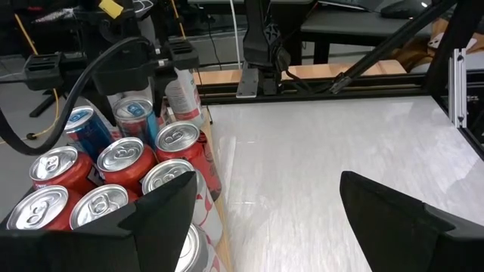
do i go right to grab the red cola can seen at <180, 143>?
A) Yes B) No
B
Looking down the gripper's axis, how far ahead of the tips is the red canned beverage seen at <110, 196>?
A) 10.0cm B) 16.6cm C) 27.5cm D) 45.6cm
A
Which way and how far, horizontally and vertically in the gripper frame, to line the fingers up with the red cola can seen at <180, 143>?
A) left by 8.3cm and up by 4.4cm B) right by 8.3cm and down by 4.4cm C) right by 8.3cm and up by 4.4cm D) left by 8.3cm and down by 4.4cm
D
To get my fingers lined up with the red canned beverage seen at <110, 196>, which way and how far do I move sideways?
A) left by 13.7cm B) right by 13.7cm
A
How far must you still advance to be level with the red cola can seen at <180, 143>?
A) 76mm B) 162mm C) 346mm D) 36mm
B
